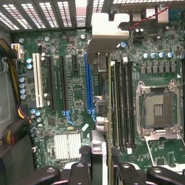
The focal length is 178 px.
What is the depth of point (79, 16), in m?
0.243
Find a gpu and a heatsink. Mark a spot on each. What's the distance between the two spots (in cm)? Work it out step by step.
Gpu: at (100, 152), depth ≈ 13.1 cm
Heatsink: at (66, 147), depth ≈ 29.7 cm
Difference across the image ≈ 6.2 cm
Depth difference = 29.7 - 13.1 = 16.6 cm
Total distance = √(difference across the image² + depth difference²) = √(6.2² + 16.6²) = 17.7 cm
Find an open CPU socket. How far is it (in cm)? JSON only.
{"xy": [159, 107], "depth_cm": 30.1}
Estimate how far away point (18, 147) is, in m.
0.228
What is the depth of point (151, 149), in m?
0.308
